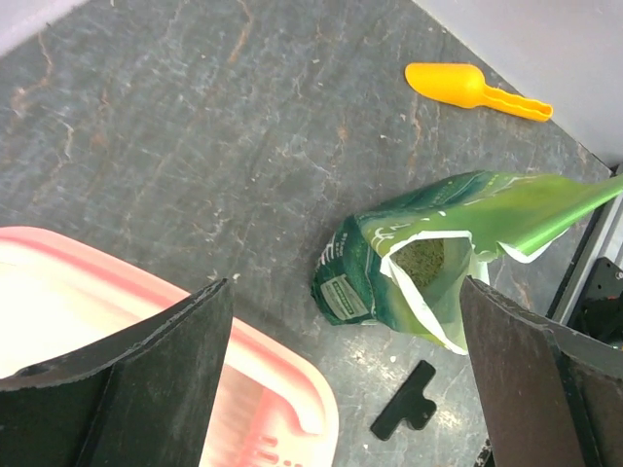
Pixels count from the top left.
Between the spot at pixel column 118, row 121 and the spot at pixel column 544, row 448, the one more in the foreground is the spot at pixel column 544, row 448.
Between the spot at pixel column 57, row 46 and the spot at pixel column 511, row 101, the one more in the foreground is the spot at pixel column 57, row 46.
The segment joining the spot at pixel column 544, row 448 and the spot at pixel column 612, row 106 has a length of 715 mm.
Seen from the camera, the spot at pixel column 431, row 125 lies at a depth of 585 mm.
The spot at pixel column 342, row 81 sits 575 mm from the camera.
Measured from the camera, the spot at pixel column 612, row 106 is 607 mm away.
